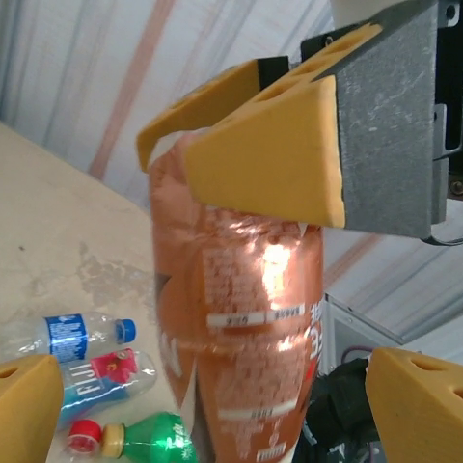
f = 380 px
> If I rotate the picture 270 degrees clockwise, is the gripper above or below the green-labelled bottle seen at (158, 439)?
above
> Which appears later when sweeping across the photo from left to right, the green-labelled bottle seen at (158, 439) or the blue label seen at (67, 328)?
the green-labelled bottle
> Would cropping away the right half of this picture keep the blue cap seen at (126, 327) in view?
yes
